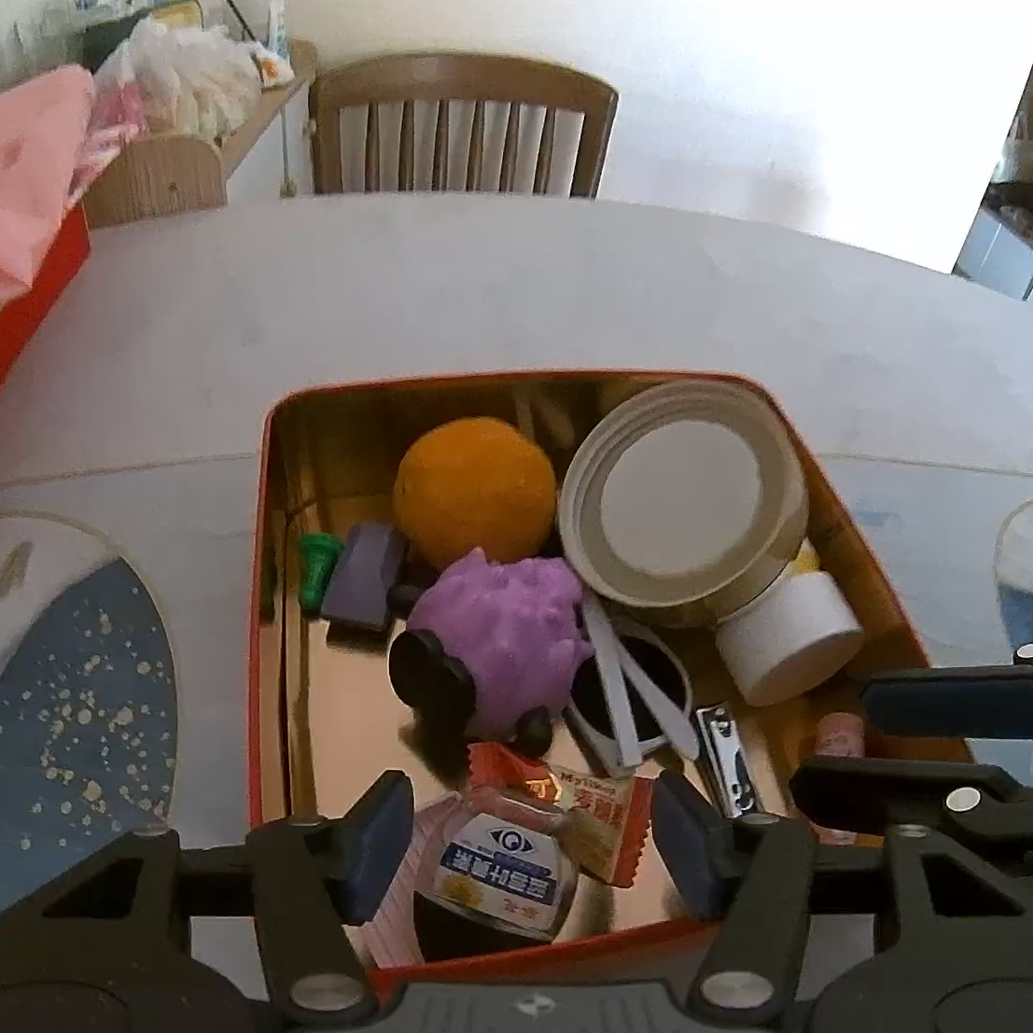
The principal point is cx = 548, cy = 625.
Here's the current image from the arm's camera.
Output the position of the orange packet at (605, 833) relative to the camera: x, y, z in centimeters, axes x right, y down, z forward. (2.0, 5.9, 18.3)
Give three numbers, x, y, z, in centimeters: the position of the orange ball relative to the camera, with axes x right, y down, z forward. (-1.7, -4.0, 20.7)
